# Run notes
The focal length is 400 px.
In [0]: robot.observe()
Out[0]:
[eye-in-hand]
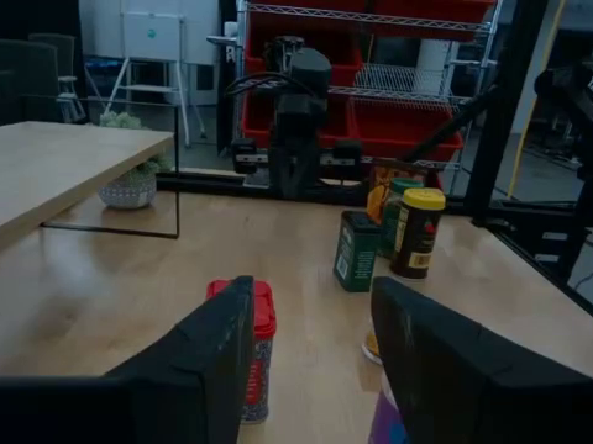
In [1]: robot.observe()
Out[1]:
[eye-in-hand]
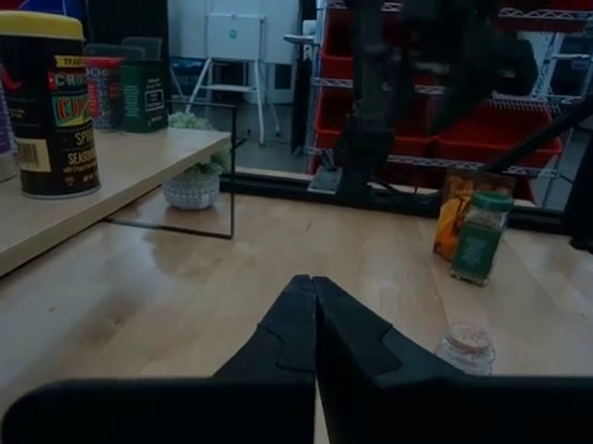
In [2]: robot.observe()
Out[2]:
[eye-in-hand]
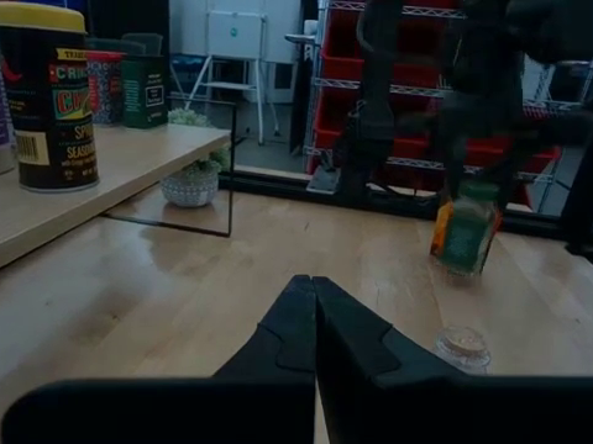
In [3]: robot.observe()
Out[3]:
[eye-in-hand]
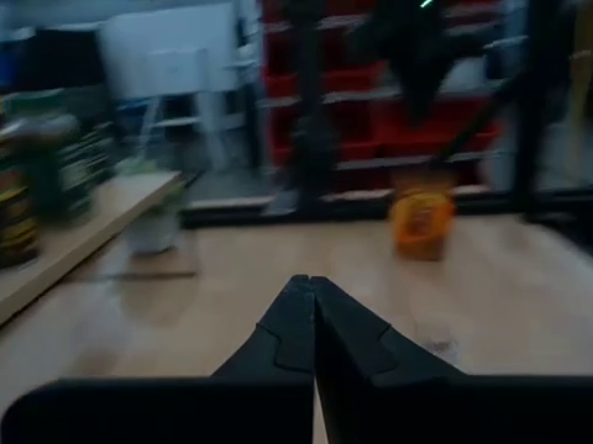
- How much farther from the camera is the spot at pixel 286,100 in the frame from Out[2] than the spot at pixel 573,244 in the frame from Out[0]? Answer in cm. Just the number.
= 350.7
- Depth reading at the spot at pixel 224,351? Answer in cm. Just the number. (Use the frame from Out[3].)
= 39.6
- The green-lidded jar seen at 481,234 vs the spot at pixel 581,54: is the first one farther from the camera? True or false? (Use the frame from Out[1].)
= false
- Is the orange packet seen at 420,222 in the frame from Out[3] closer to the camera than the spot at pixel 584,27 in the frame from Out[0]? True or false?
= true
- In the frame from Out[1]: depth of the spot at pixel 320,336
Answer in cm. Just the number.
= 8.1
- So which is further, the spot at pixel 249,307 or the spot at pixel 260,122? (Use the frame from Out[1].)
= spot at pixel 260,122
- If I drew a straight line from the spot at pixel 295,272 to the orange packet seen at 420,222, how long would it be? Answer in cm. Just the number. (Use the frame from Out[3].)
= 18.0
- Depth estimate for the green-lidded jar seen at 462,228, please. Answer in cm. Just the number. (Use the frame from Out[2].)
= 48.3
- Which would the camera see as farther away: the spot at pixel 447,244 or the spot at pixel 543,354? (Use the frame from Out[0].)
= spot at pixel 447,244
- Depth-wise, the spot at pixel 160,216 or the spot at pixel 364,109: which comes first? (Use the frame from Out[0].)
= spot at pixel 160,216
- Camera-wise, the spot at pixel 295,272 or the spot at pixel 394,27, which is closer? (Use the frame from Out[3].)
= spot at pixel 394,27
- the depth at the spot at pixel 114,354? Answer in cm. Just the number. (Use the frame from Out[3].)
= 39.9
